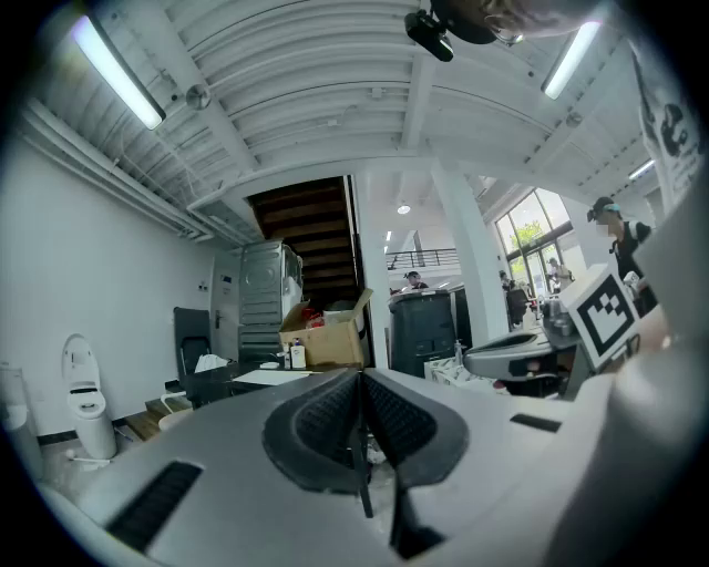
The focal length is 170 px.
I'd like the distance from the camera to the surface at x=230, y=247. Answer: Approximately 304.7 centimetres.
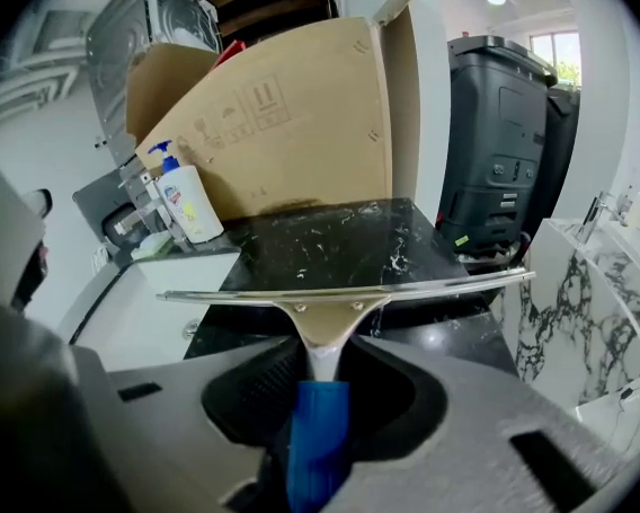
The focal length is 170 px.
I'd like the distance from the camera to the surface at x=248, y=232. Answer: Approximately 29.7 centimetres.
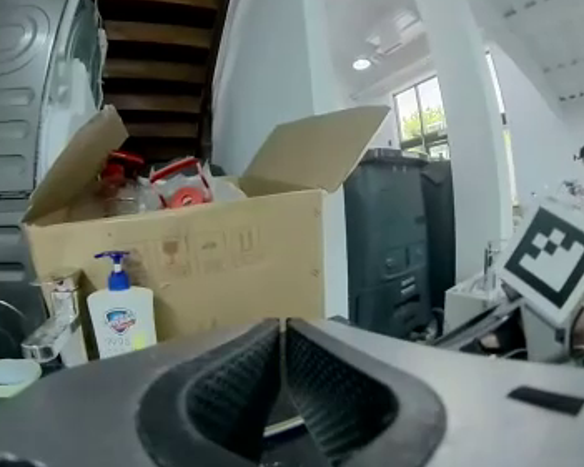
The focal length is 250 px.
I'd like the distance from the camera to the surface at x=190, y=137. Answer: Approximately 202.6 centimetres.
